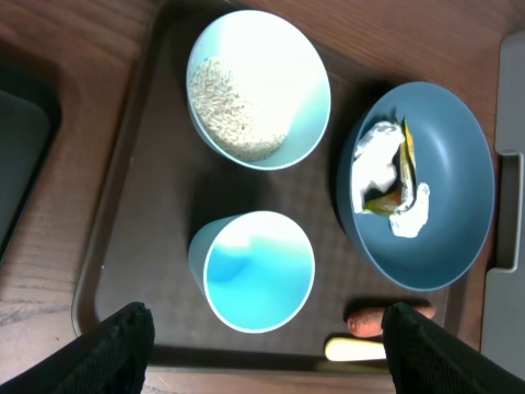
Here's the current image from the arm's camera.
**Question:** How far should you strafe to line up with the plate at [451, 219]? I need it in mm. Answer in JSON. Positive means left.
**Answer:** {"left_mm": -209}

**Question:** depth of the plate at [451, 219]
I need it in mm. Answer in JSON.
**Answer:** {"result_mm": 400}

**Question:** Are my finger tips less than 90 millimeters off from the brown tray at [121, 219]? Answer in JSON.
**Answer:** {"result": false}

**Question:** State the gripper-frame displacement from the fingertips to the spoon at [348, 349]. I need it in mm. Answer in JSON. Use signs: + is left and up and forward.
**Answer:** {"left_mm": -80, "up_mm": -213, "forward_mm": 174}

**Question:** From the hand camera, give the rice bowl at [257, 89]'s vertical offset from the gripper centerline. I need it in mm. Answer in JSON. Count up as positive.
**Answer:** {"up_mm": 22}

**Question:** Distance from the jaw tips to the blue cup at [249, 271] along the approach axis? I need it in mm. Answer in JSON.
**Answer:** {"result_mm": 169}

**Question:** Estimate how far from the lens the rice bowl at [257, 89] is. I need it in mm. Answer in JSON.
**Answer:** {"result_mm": 303}

